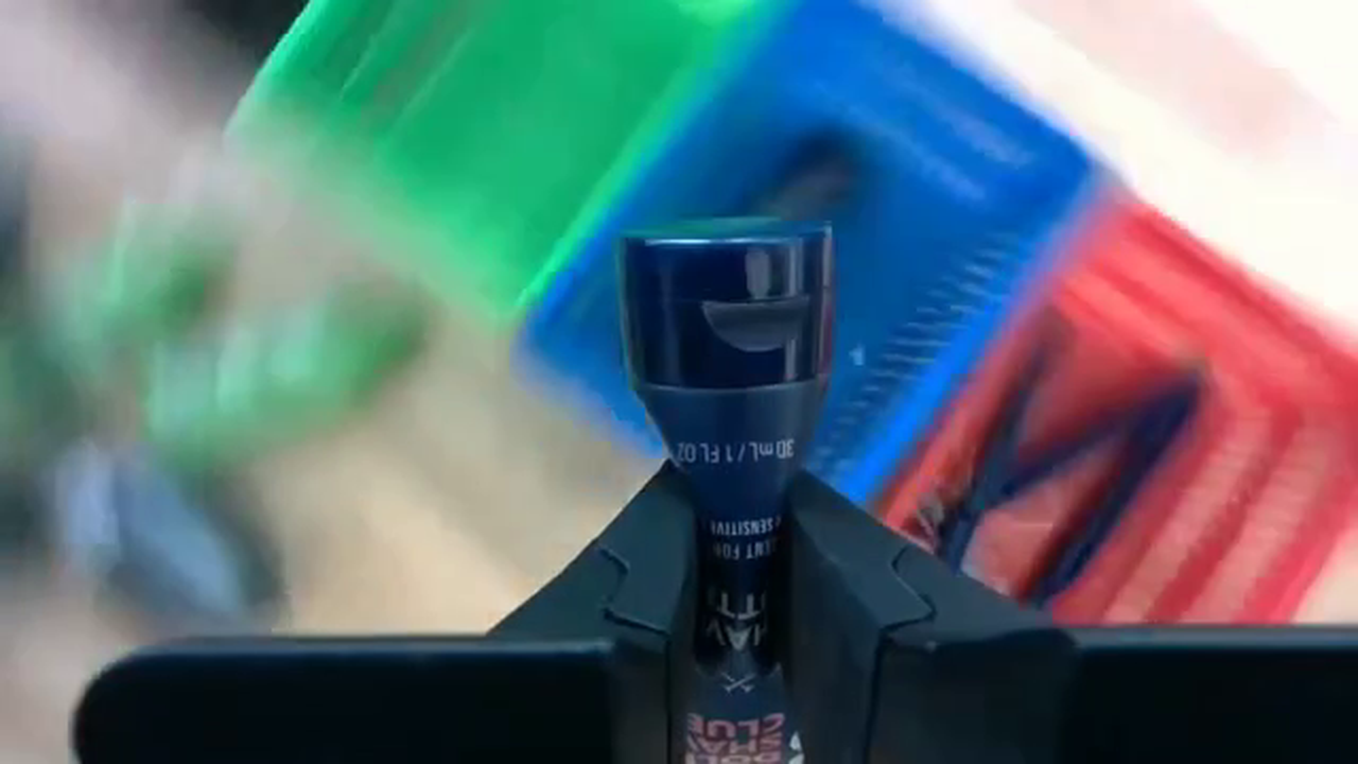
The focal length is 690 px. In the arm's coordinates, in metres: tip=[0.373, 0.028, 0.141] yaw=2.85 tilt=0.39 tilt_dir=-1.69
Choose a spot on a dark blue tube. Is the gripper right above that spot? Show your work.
Dark blue tube: at (728, 279)
Spot straight below the gripper: (744, 499)
Gap right in the image ≈ -0.002 m
Gap up in the image ≈ 0.029 m
Image right, in the arm's axes = (cos(yaw), sin(yaw)) = (cos(2.85), sin(2.85)) = (-0.958, 0.287)
Image up, in the arm's axes = (-sin(yaw), cos(yaw)) = (-0.287, -0.958)
Move = gap right × image right + gap up × image up = -0.002 × (-0.958, 0.287) + 0.029 × (-0.287, -0.958) = (-0.006, -0.028) m
Goal = tip + move = (0.373, 0.028) + (-0.006, -0.028) = (0.367, 0.000) m
Length of the move = √((-0.006)² + (-0.028)²) = 0.029 m
Lined up (within 0.02 m)? 0.029 ≥ 0.02, so no
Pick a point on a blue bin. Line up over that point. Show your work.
Blue bin: at (972, 181)
Spot straight below the gripper: (744, 499)
Gap right in the image ≈ 0.081 m
Gap up in the image ≈ 0.090 m
Image right, in the arm's axes = (cos(yaw), sin(yaw)) = (cos(2.85), sin(2.85)) = (-0.958, 0.287)
Image up, in the arm's axes = (-sin(yaw), cos(yaw)) = (-0.287, -0.958)
Move = gap right × image right + gap up × image up = 0.081 × (-0.958, 0.287) + 0.090 × (-0.287, -0.958) = (-0.103, -0.063) m
Goal = tip + move = (0.373, 0.028) + (-0.103, -0.063) = (0.270, -0.035) m
Length of the move = √((-0.103)² + (-0.063)²) = 0.121 m
Lined up before the move (within 0.02 m)? 0.121 ≥ 0.02, so no
